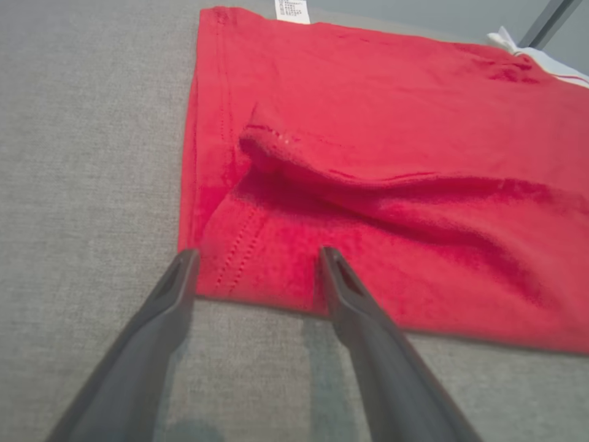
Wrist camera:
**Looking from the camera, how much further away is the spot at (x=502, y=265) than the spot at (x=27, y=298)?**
37 millimetres

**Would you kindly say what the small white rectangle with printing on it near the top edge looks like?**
A printed label or tag

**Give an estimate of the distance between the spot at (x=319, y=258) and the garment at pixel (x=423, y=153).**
94 millimetres

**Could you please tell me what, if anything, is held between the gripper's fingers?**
Nothing; the fingers are open.

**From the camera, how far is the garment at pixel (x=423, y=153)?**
166 millimetres

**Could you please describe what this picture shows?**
A piece of red fabric, partly folded over, lies on a grey surface in front of two open dark gripper fingers.

